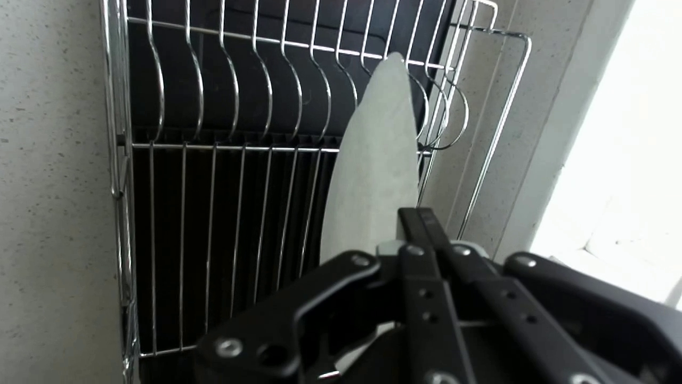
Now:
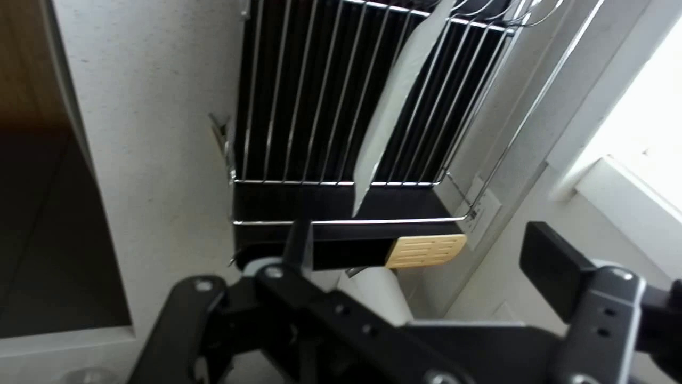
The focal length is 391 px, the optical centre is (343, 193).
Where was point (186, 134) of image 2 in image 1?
[89, 301]
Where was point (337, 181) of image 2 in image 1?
hidden
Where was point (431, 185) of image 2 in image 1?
hidden
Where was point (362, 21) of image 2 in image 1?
[269, 166]
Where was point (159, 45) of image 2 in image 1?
[46, 213]
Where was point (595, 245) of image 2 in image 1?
hidden
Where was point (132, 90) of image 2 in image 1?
[16, 265]
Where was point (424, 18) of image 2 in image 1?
[336, 153]
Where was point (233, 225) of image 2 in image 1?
out of view
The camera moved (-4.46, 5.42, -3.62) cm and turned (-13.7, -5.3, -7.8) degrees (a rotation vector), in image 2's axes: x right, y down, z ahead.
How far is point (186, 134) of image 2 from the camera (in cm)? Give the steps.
Match in image 1: (89, 301)
Lens distortion: small
Without the rotation = (89, 301) rotated by (13.7, 5.3, 7.8) degrees = (138, 172)
Disparity in x = 138 - 186 = -48 px
Pixels from centre = 138 - 343 = -205 px
Depth = (focal length * move right - pixels from centre * move ahead) / disparity = (391 * (-4.46) - (-205) * (-3.62)) / (-48) = (-1743.86 - 742.1) / (-48) = -2485.96 / (-48) = 51.8 cm
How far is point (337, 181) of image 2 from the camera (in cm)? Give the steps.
Match in image 1: hidden, so can't triangulate
Depth by eye: about 52.8 cm
